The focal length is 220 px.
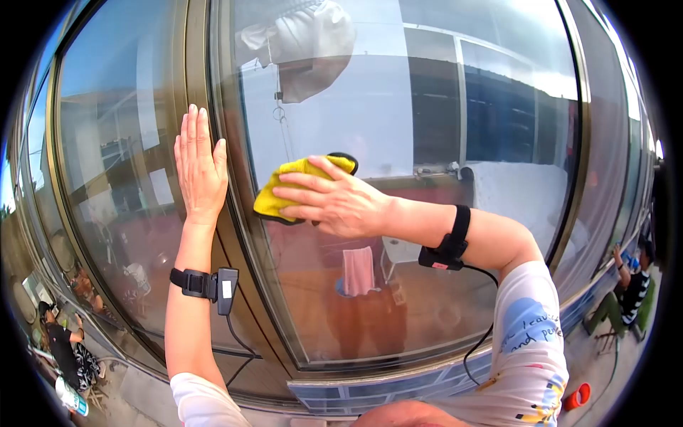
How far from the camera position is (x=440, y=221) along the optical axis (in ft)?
0.85

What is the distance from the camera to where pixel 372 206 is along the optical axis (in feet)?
0.95

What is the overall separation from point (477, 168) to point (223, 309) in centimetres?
186.6

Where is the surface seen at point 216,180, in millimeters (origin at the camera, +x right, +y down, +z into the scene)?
(-157, -47, 258)

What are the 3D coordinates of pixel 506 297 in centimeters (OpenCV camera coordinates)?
(20.5, 9.7, 18.8)

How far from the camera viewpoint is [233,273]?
10.89 inches

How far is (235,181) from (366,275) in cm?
117.8

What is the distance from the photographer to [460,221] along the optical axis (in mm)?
251

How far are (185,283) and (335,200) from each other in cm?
23.2

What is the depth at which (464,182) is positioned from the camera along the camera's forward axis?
1.51 m

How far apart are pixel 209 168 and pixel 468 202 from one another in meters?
1.77

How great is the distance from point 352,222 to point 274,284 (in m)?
0.25

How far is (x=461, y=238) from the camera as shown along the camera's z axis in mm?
247

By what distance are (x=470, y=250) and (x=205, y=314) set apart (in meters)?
0.36

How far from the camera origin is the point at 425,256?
12.17 inches

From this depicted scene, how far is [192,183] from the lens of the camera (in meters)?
0.25

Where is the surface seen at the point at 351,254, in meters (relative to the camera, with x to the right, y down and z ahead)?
(0.097, 0.225, 1.280)

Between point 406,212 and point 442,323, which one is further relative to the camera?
point 442,323

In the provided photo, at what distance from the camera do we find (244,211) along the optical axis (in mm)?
360
